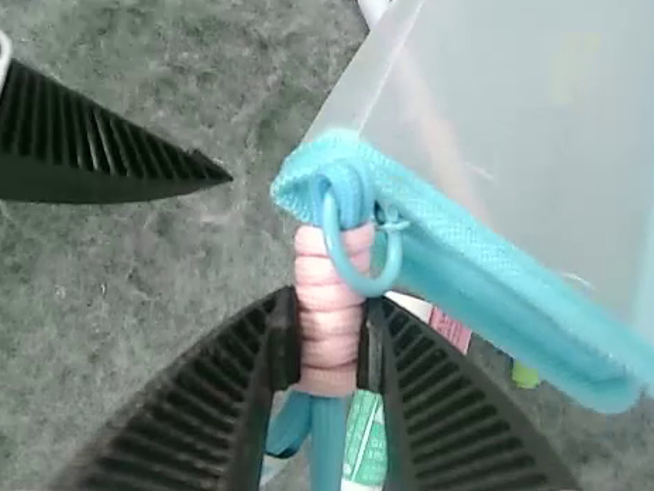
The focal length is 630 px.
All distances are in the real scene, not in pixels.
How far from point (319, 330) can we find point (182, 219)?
12.7cm

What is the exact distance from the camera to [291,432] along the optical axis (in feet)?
0.457

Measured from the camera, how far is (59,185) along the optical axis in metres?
0.136

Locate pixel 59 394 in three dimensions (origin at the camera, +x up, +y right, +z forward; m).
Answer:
(-0.053, -0.095, 0.239)

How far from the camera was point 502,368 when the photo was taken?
25.5cm

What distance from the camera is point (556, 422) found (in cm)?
25.6

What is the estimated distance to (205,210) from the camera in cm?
24.6

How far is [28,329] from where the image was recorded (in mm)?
239

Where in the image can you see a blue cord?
(317, 480)

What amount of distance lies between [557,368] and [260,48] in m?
0.162

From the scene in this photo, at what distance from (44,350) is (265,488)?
3.73 inches

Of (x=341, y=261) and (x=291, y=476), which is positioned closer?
(x=341, y=261)

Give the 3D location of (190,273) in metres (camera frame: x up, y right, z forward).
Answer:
(-0.010, -0.051, 0.245)

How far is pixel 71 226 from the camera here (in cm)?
24.2

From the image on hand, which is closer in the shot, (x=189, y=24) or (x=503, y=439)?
(x=503, y=439)

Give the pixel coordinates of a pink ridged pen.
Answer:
(331, 296)

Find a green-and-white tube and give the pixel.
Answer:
(361,447)

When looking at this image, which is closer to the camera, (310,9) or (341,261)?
(341,261)

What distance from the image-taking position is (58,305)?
24.0 centimetres

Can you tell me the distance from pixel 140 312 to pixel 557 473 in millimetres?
186
